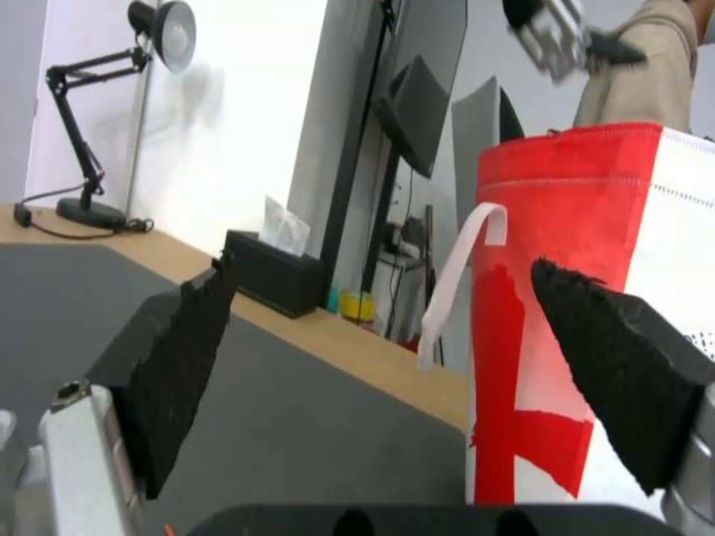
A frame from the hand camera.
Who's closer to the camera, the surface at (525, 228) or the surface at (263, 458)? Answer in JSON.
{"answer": "surface at (525, 228)"}

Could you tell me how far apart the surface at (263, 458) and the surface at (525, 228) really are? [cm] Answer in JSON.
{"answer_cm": 31.3}

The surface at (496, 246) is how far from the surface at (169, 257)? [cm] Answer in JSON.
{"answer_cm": 82.5}

